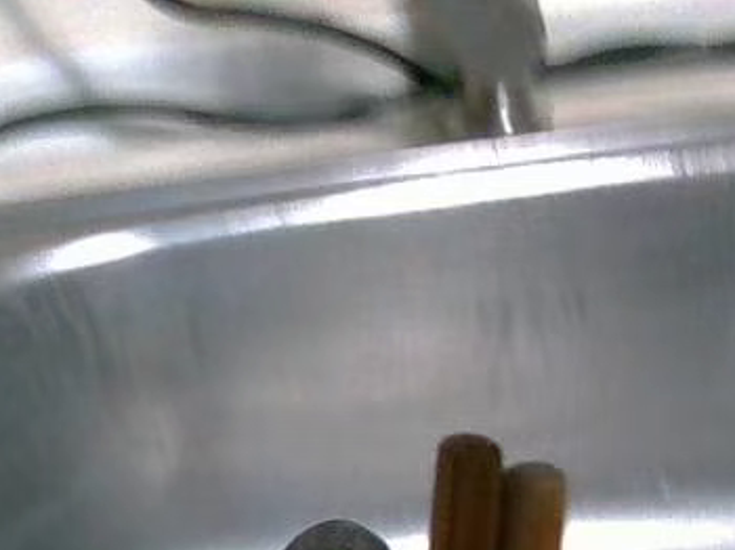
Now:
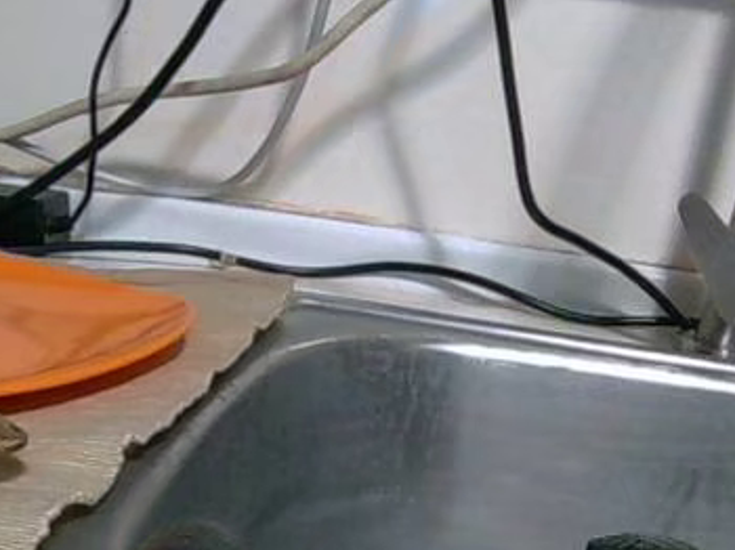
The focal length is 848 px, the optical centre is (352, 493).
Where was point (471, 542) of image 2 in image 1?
[250, 480]
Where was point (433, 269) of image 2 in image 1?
[81, 111]
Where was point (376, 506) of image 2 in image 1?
[103, 488]
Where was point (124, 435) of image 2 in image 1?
out of view
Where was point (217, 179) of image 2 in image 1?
out of view
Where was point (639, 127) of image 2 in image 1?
out of view
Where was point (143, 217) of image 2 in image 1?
out of view
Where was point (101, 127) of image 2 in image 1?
out of view
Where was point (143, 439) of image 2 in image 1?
out of view
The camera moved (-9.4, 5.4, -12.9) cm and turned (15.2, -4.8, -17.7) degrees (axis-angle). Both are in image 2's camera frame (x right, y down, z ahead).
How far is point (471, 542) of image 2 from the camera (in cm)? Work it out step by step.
Match in image 1: (250, 480)
Lens distortion: small
Without the rotation = (250, 480) rotated by (-15.2, 4.8, 17.7) degrees = (293, 685)
Parallax in x = 293 - 471 = -178 px
Pixels from centre = 293 - 352 = -59 px
Depth = (focal length * move right - pixels from centre * move ahead) / parallax = (848 * (-9.4) - (-59) * (-12.9)) / (-178) = (-7971.2 - 761.1) / (-178) = -8732.3 / (-178) = 49.1 cm
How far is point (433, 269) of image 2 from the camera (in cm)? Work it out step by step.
Match in image 1: (81, 111)
Lens distortion: small
Without the rotation = (81, 111) rotated by (-15.2, 4.8, 17.7) degrees = (259, 313)
Parallax in x = 259 - 433 = -174 px
Pixels from centre = 259 - 352 = -93 px
Depth = (focal length * move right - pixels from centre * move ahead) / parallax = (848 * (-9.4) - (-93) * (-12.9)) / (-174) = (-7971.2 - 1199.7) / (-174) = -9170.9 / (-174) = 52.7 cm
